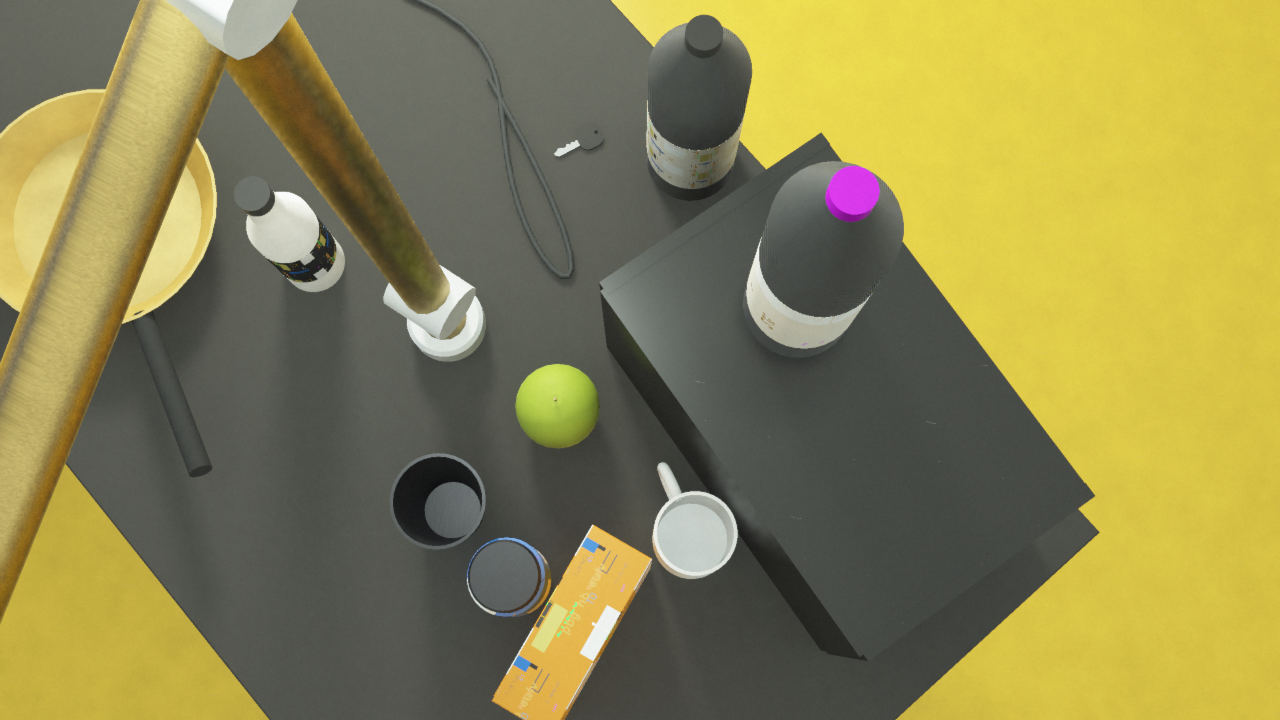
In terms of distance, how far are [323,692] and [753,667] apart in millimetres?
403

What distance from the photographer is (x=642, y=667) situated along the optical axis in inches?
52.64

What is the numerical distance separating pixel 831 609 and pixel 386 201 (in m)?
0.47

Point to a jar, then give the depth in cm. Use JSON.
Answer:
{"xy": [508, 578], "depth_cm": 123.4}

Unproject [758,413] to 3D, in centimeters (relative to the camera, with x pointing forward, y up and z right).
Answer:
(113.8, -4.3, 9.5)

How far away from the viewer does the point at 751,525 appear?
3.989ft

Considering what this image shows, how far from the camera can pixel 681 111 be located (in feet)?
3.89

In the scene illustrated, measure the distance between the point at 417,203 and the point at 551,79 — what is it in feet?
0.61

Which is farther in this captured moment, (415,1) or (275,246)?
(415,1)

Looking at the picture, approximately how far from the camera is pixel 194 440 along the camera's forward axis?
1.31m

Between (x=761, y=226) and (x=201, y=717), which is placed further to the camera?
(x=201, y=717)

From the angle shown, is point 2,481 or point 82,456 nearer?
point 2,481

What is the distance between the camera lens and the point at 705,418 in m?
1.14

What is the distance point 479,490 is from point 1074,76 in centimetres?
122.4

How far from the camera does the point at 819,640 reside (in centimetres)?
129.5

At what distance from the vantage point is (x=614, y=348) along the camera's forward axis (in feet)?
4.38

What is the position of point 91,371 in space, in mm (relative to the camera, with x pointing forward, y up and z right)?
(663, -5, -255)

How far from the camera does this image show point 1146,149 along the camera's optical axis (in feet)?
6.74
